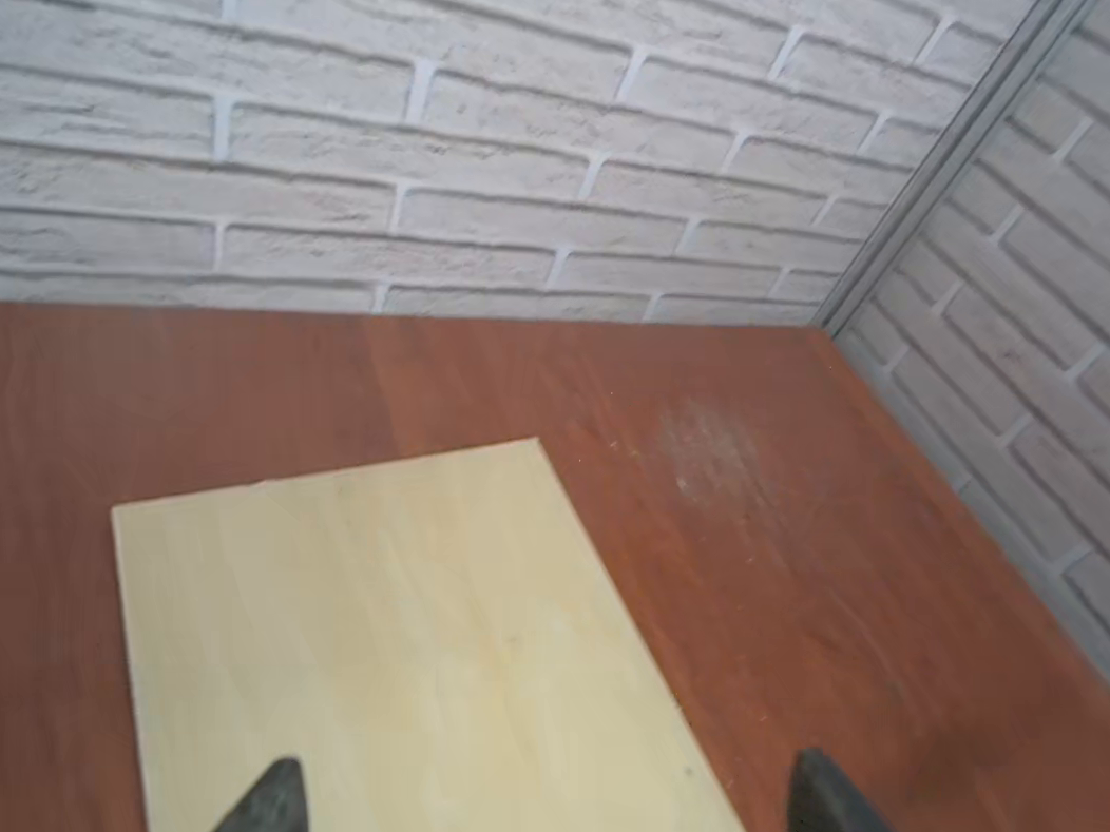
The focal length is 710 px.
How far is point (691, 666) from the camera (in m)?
0.497
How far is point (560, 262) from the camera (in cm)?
70.2
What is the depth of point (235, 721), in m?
0.375
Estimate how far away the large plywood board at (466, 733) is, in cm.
40.3
